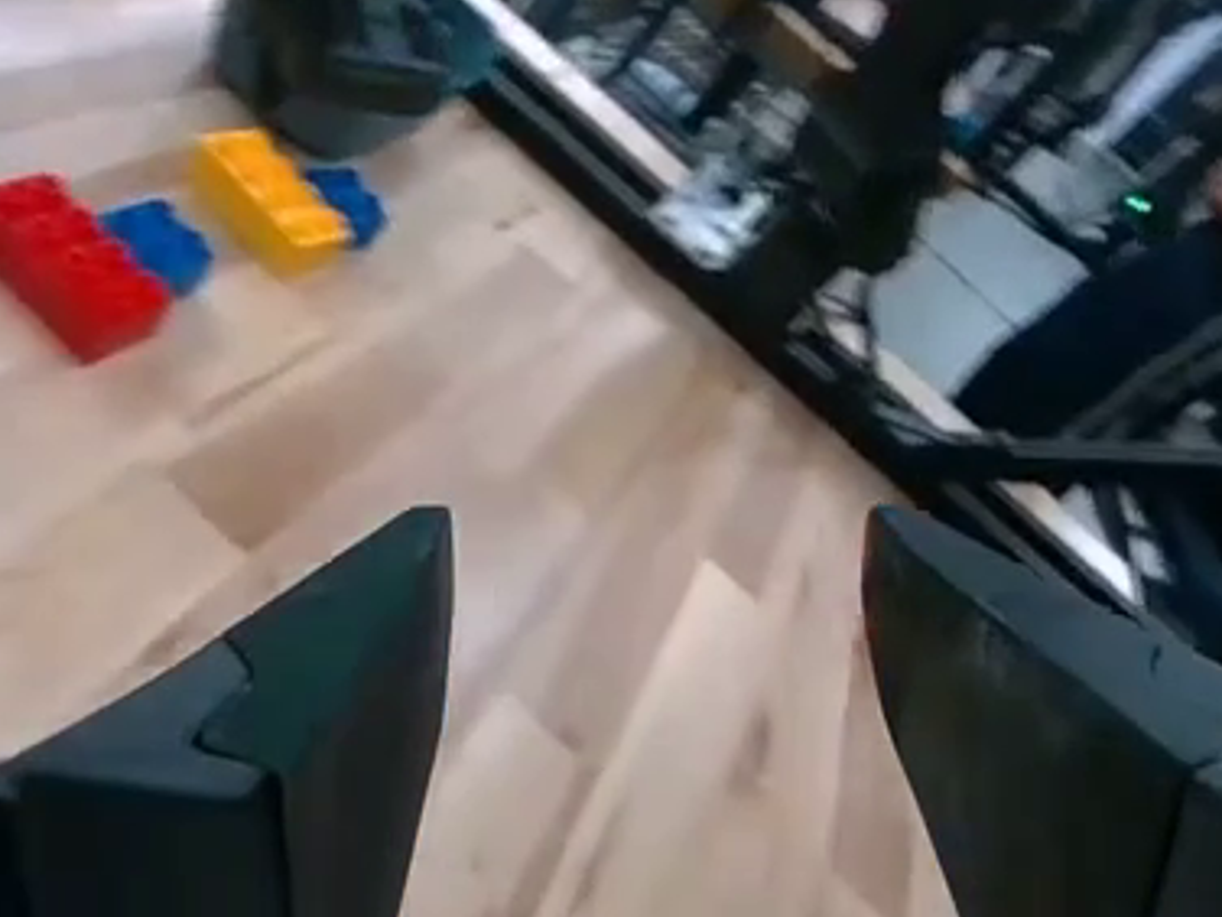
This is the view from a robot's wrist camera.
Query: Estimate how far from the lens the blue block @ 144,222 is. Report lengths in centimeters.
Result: 36.5 centimeters
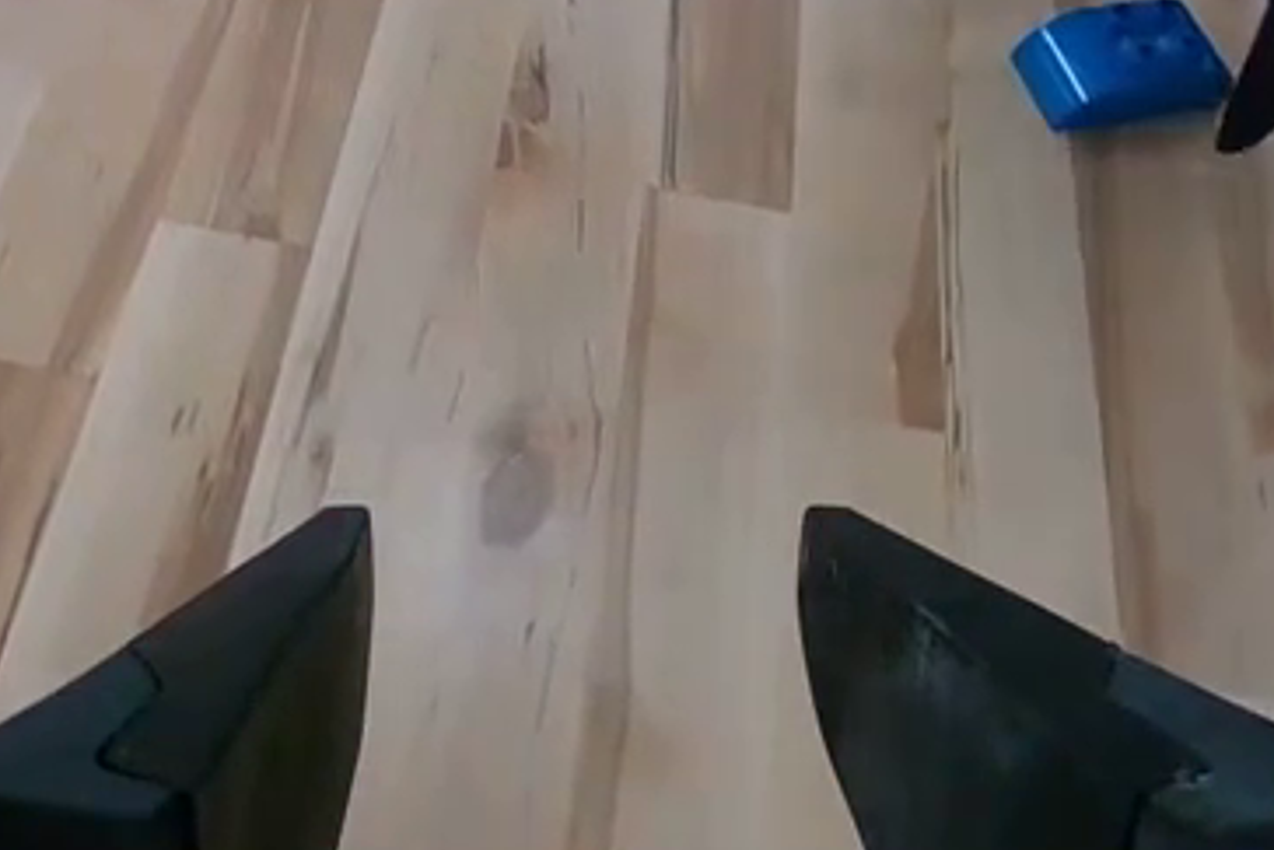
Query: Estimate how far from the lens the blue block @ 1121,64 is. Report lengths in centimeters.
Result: 34.6 centimeters
